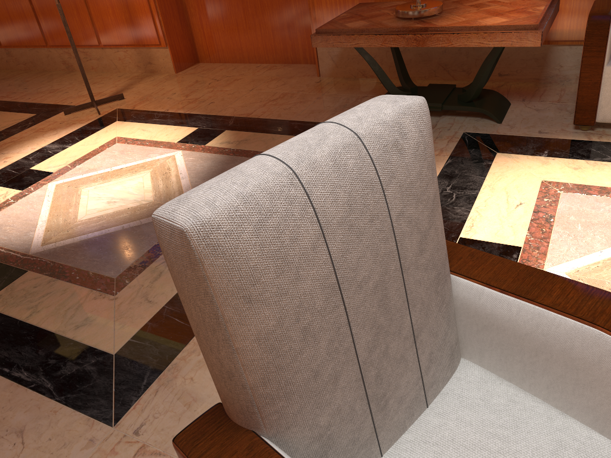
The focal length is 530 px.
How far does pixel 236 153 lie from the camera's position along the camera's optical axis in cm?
323

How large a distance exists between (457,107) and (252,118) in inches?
54.8

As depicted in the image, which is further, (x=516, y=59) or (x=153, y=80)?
(x=153, y=80)

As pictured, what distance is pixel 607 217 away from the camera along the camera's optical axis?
2166 mm

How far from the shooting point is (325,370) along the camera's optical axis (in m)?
0.86

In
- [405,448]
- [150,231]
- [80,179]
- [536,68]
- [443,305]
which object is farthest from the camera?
[536,68]

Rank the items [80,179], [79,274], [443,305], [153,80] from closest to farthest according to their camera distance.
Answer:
[443,305]
[79,274]
[80,179]
[153,80]

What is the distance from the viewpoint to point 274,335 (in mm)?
791

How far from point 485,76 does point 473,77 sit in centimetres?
81

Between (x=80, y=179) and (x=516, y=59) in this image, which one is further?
(x=516, y=59)

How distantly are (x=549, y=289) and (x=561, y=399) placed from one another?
224mm

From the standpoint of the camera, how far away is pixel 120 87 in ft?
16.0

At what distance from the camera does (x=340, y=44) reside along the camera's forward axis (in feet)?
10.0

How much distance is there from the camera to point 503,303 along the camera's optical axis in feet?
3.42

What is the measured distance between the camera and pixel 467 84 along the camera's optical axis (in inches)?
145

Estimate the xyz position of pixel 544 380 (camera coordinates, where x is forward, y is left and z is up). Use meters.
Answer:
(1.05, -0.47, -0.34)

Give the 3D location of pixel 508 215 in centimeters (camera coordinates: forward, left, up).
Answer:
(227, -87, -3)

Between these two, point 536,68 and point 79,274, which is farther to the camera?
point 536,68

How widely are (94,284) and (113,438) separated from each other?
2.77 feet

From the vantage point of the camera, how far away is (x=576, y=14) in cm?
320

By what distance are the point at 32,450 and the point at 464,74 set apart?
335cm

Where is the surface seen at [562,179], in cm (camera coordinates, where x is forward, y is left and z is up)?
(246, -120, 13)

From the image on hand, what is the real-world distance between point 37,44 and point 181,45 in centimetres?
180
